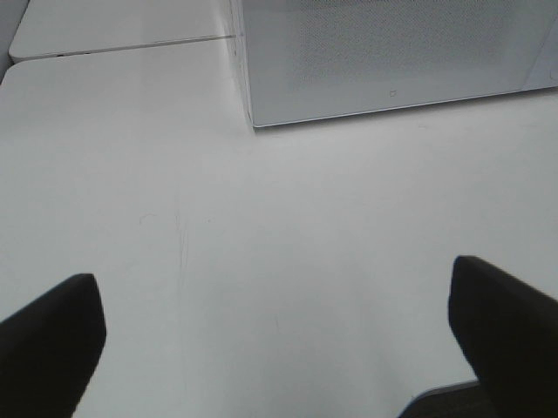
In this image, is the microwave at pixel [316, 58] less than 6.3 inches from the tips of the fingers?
Nope
